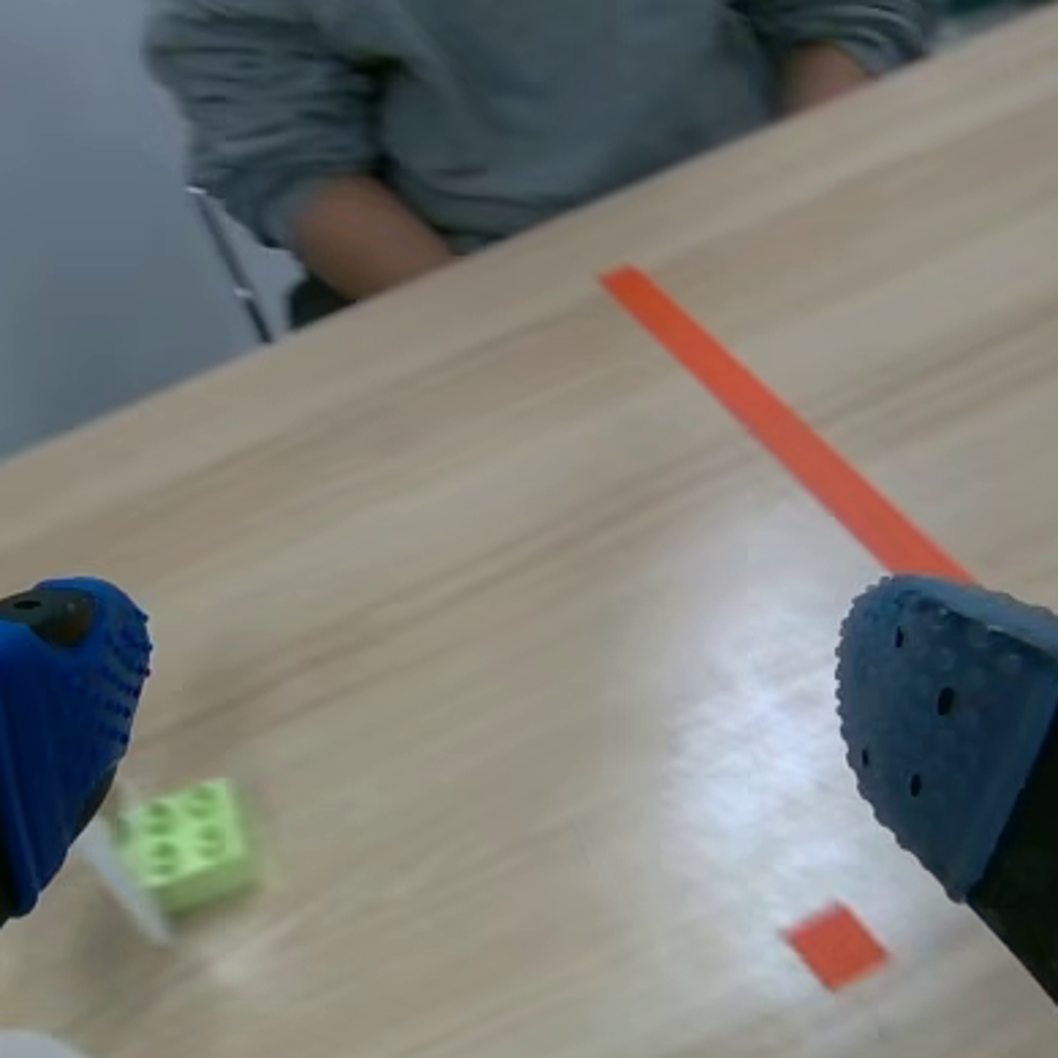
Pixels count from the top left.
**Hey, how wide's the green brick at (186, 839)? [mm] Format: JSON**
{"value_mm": 38}

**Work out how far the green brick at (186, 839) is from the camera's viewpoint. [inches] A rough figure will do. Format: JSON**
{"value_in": 14}

